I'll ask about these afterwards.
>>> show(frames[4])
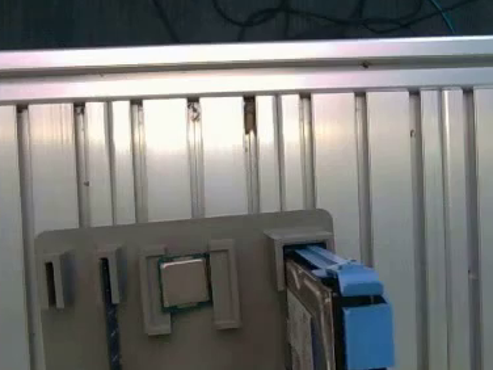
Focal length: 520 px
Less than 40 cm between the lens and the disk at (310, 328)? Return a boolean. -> True
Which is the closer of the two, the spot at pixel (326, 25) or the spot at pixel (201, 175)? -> The spot at pixel (201, 175)
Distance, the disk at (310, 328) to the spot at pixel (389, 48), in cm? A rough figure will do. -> 22 cm
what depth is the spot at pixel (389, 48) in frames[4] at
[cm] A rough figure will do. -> 38 cm
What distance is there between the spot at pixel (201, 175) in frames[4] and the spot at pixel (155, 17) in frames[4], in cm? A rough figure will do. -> 93 cm
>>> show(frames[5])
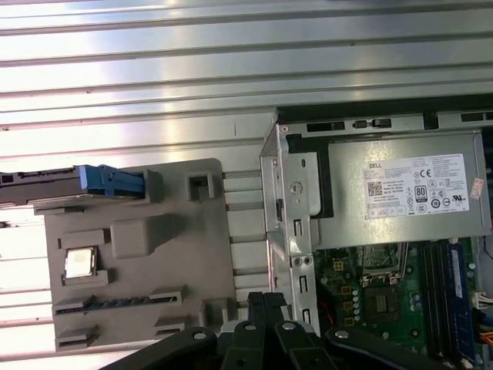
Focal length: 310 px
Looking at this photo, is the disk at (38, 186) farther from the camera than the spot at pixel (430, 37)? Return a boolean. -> False
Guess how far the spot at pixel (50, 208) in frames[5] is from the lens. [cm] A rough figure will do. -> 32 cm
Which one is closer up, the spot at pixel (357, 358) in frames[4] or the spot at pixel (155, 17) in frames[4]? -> The spot at pixel (357, 358) in frames[4]
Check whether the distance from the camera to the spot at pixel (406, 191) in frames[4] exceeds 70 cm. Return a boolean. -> False
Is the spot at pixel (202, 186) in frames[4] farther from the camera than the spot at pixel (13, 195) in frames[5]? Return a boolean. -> True
